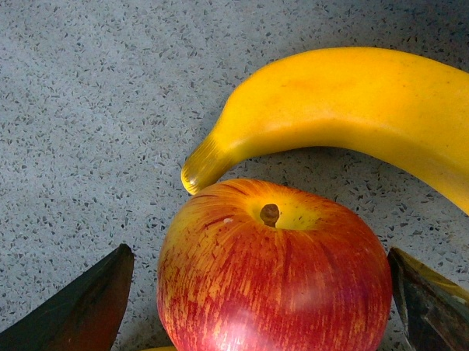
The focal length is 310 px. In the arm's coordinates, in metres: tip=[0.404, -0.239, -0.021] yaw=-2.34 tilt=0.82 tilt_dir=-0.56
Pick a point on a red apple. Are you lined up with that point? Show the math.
Red apple: at (292, 297)
Where the gripper would land, going straight down: (255, 256)
Error right in the picture ≈ 0.011 m
Error up in the picture ≈ -0.011 m
Picture right, in the arm's axes = (cos(yaw), sin(yaw)) = (cos(-2.34), sin(-2.34)) = (-0.696, -0.718)
Picture up, in the arm's axes = (-sin(yaw), cos(yaw)) = (0.718, -0.696)
Move = error right * picture right + error up * picture up = 0.011 * (-0.696, -0.718) + (-0.011) * (0.718, -0.696) = (-0.016, 0.000) m
Goal = tip + move = (0.404, -0.239) + (-0.016, 0.000) = (0.388, -0.239) m
Length of the move = sqrt((-0.016)^2 + 0.000^2) = 0.016 m
Lined up (within 0.02 m)? 0.016 < 0.02, so yes
